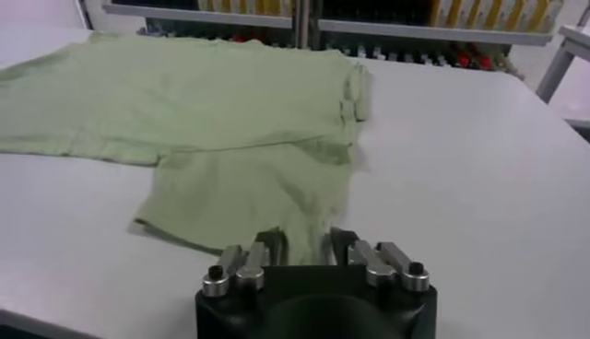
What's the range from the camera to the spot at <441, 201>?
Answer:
~26.3 centimetres
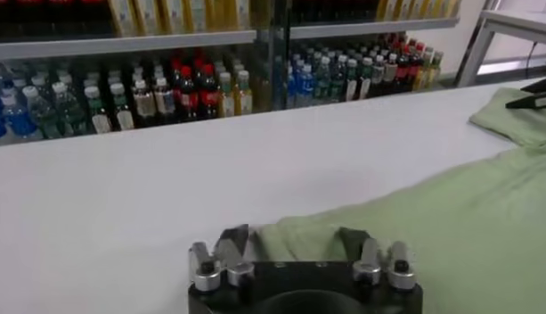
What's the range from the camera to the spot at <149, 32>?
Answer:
~91.0 centimetres
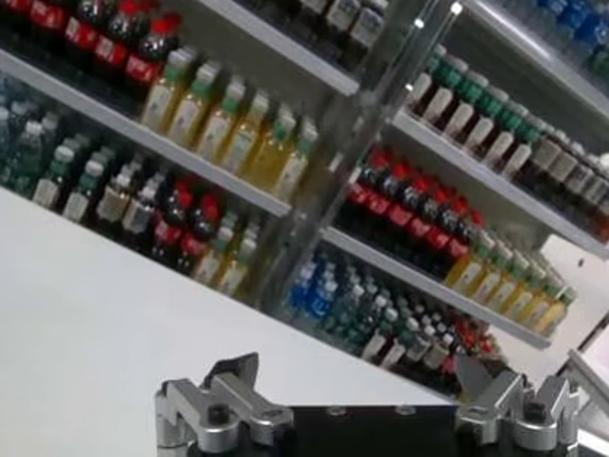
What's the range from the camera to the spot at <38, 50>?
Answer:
~112.8 centimetres
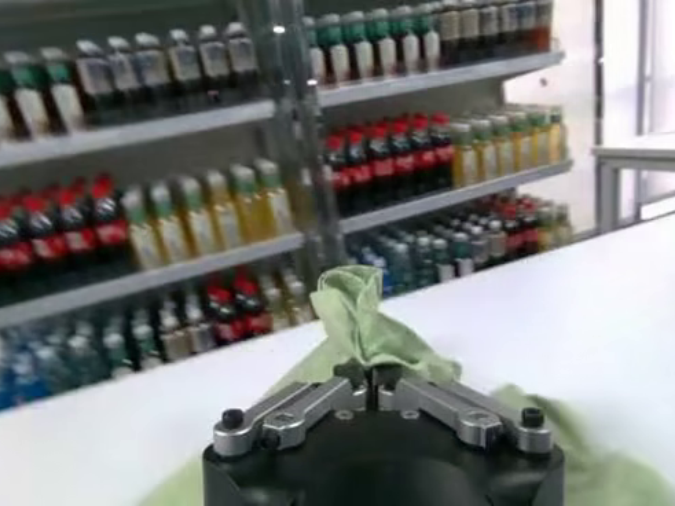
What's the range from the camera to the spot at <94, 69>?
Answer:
~105.8 centimetres
